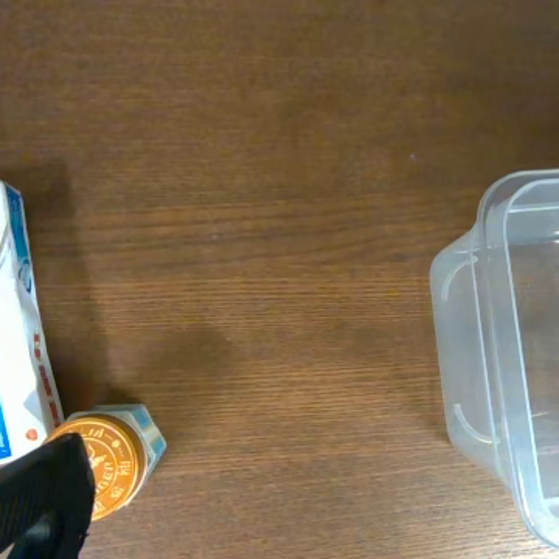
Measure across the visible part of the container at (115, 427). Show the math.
Real size ≈ 3.7 cm
Opposite edges: (92, 410), (135, 494)
Apparent size = sqrt((135 - 92)^2 + (494 - 410)^2) = 94 px
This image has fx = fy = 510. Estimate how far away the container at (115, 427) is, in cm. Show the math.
Depth = focal length * real size / apparent size = 510 * 3.7 / 94 = 20.1 cm
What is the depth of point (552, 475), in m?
0.271
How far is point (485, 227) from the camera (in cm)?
17.8
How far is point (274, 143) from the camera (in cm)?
27.3
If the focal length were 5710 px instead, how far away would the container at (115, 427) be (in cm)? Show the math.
Depth = focal length * real size / apparent size = 5710 * 3.7 / 94 = 224.8 cm
